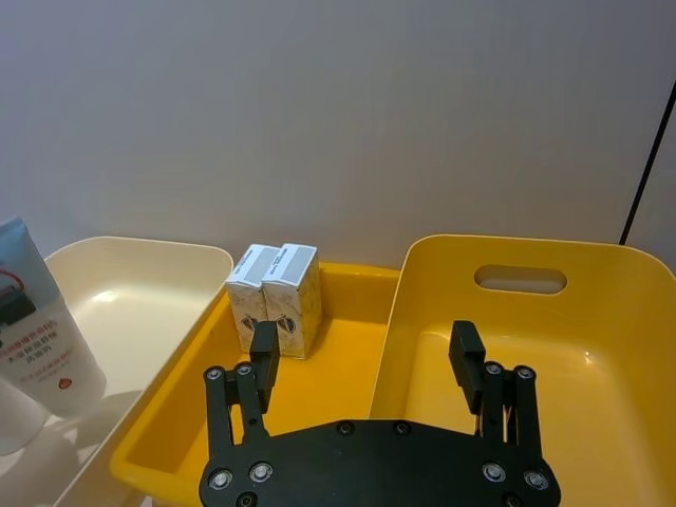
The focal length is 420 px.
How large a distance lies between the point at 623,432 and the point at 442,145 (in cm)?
27.7

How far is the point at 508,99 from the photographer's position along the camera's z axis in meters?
0.30

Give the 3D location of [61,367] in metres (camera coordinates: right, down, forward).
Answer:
(-0.206, 0.084, 0.305)

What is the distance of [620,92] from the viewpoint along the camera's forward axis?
0.28m

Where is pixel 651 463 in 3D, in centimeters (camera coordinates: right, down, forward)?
(23.2, 15.6, 30.6)

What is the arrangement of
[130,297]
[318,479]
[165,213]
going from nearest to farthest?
[318,479] < [165,213] < [130,297]

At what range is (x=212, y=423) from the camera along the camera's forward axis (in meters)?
0.13

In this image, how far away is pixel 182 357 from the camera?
35.1 cm

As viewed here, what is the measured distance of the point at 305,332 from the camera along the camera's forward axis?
0.41 metres

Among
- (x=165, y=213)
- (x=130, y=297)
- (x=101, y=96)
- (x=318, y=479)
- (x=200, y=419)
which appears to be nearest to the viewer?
(x=318, y=479)

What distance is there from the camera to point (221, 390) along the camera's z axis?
144 millimetres

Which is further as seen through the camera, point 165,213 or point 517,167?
point 165,213

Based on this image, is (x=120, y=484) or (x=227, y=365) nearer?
(x=120, y=484)

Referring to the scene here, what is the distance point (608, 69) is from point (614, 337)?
0.764 feet

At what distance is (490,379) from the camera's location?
0.472 ft

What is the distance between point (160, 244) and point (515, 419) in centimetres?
45.7

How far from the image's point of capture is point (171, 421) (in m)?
0.33

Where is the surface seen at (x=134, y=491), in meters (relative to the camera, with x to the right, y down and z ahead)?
(-0.158, 0.184, 0.317)

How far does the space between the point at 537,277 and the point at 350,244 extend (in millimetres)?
180

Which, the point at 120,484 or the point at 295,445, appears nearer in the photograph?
the point at 295,445

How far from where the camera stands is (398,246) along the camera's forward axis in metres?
0.41

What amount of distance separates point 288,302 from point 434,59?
0.23m

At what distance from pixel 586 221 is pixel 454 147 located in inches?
5.00
